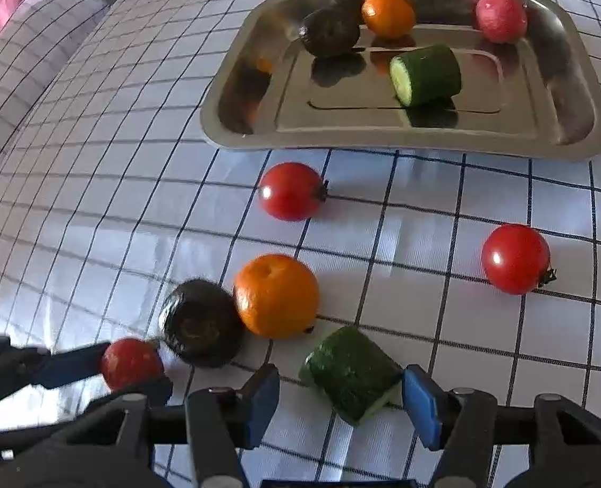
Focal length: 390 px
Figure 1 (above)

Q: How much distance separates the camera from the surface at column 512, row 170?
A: Around 20.9 cm
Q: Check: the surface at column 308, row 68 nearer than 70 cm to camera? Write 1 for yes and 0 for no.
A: 1
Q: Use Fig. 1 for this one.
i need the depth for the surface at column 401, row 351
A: Around 18.4 cm
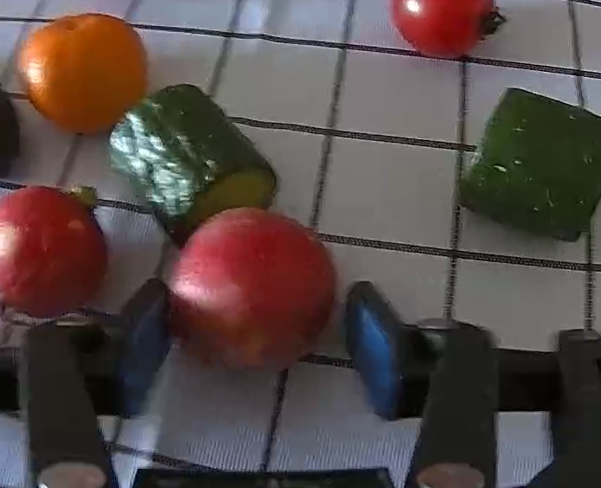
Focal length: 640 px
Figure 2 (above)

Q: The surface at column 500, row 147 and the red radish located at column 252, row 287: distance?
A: Around 7.6 cm
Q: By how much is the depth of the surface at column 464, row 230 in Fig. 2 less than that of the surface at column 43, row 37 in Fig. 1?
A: 26.4 cm
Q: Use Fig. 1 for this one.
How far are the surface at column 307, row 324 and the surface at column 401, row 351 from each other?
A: Around 4.8 cm
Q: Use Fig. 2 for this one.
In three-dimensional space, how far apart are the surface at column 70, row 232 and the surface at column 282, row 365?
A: Around 6.7 cm
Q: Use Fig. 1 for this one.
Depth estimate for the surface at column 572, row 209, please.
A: Around 18.9 cm
